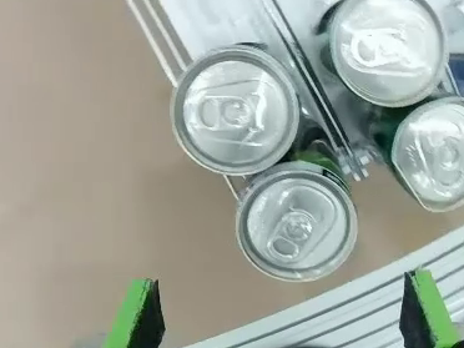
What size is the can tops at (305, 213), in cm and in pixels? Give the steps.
Actual size ≈ 5.4 cm
Endpoints: (254, 265), (337, 182)
Size in pixels = sqrt((337 - 254)^2 + (265 - 182)^2) = 117 px
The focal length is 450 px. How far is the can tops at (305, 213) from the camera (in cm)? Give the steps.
Depth = focal length * actual size / size in pixels = 450 * 5.4 / 117 = 20.8 cm
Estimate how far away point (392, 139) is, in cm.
18.9
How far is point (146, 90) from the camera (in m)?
0.344
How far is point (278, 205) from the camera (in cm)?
19.6
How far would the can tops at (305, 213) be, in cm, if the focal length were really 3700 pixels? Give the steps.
Depth = focal length * actual size / size in pixels = 3700 * 5.4 / 117 = 170.8 cm
